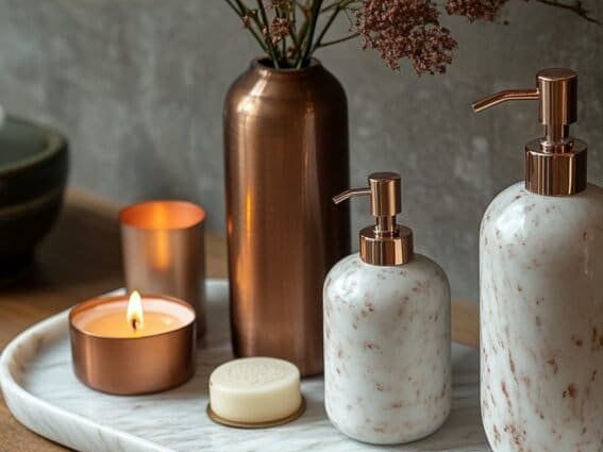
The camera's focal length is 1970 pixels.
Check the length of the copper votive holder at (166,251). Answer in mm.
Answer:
87 mm.
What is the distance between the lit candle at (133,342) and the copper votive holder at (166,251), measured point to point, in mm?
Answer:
97 mm.
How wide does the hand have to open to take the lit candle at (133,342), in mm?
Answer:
69 mm.
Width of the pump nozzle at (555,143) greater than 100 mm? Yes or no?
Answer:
No.
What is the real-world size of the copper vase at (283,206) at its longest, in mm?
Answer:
156 mm.
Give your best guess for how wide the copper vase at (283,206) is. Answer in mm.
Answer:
66 mm.
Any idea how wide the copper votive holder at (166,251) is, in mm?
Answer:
52 mm.
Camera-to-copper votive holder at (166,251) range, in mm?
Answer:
1167 mm.
